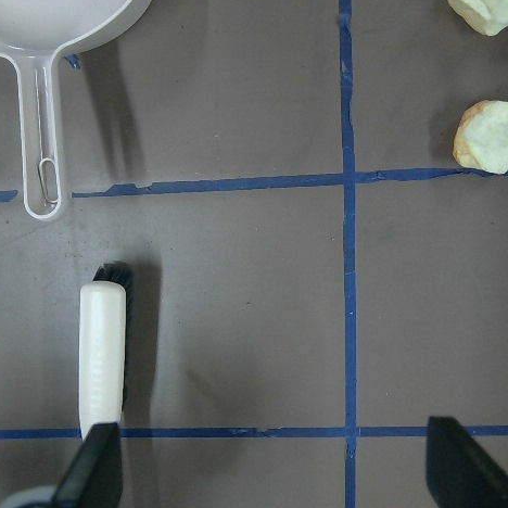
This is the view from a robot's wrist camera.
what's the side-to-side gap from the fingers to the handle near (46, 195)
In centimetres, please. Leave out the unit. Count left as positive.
15.5
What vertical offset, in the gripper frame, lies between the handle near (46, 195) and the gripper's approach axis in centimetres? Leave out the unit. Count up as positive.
7.3
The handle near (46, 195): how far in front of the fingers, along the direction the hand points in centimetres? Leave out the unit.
23.4
